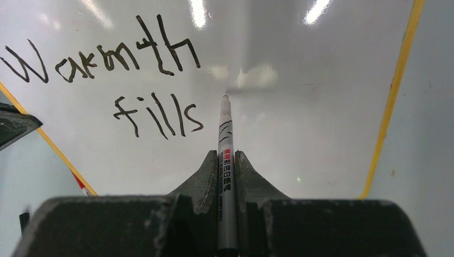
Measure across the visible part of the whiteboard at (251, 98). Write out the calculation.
Real span ≈ 34.8 cm
Opposite edges: (11, 98), (386, 98)
Span in pixels = 386 - 11 = 375 px
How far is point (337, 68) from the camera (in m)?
0.186
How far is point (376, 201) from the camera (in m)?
0.035
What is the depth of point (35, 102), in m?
0.220
